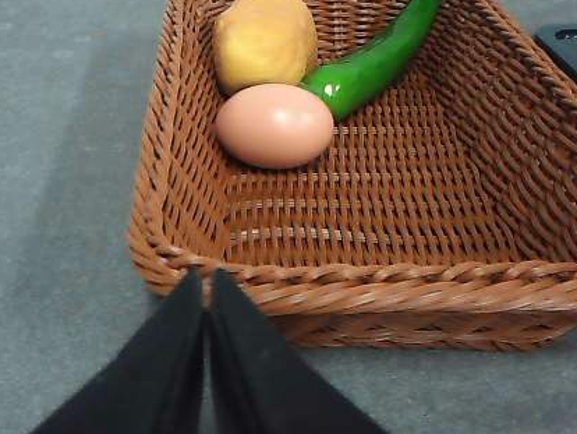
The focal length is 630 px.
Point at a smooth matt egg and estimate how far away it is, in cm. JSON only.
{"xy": [275, 127], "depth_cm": 30.7}
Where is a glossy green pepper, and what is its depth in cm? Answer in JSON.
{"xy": [350, 83], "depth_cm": 35.4}
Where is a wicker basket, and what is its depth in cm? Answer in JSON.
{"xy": [467, 215], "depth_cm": 30.0}
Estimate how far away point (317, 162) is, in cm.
33.6
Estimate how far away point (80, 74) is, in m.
0.45
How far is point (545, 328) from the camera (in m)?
0.23
